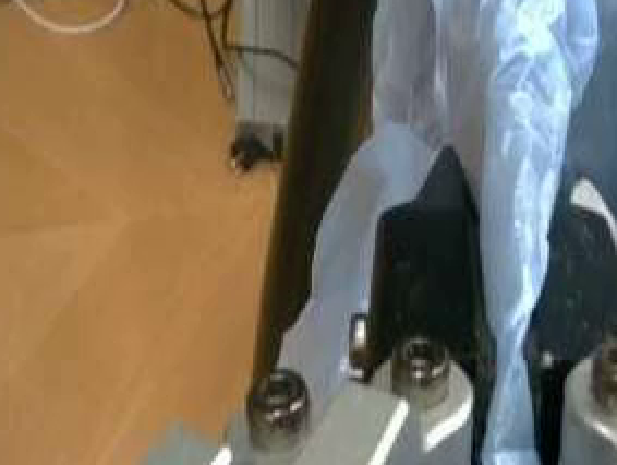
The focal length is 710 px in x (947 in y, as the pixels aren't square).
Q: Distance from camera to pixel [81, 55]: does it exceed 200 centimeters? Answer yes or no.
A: No.
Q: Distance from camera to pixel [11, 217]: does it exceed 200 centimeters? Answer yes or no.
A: No.
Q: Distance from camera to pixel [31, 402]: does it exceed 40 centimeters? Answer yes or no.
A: Yes.
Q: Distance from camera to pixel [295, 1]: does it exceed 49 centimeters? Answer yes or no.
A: Yes.
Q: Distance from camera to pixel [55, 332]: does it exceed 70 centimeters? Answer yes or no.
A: Yes.
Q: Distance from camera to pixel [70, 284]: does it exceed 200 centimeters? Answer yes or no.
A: No.
